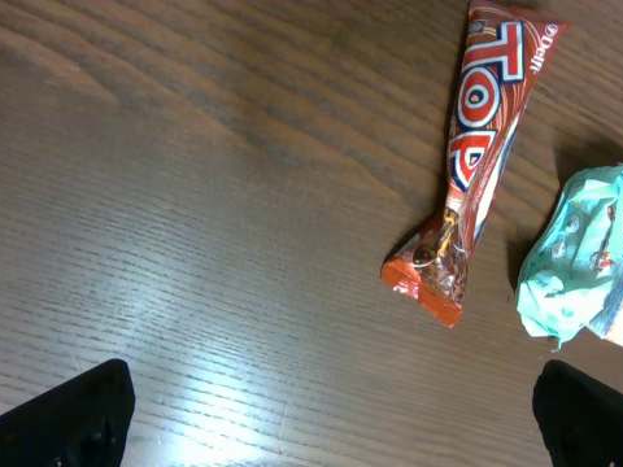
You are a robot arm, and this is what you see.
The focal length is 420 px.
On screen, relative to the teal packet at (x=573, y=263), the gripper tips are lower.
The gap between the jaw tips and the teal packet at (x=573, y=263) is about 8.0 inches.
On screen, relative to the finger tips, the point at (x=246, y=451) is lower.
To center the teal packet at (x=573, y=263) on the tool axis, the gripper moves 5.5 inches to the right and 1.9 inches down.
